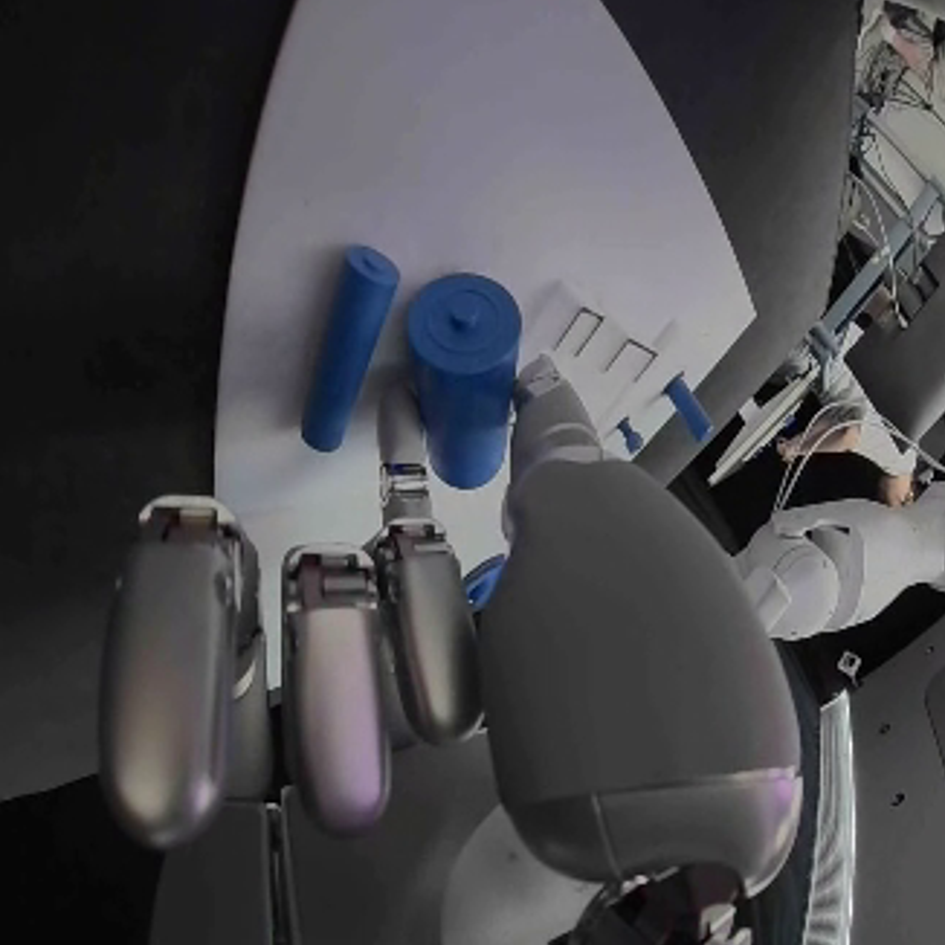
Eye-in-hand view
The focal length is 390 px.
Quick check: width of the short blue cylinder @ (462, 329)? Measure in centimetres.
~2.8cm.
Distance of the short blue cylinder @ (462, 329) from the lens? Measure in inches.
~4.2in.
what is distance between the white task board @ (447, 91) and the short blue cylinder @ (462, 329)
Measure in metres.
~0.051m.
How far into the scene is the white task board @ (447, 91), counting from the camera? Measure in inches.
~2.8in.
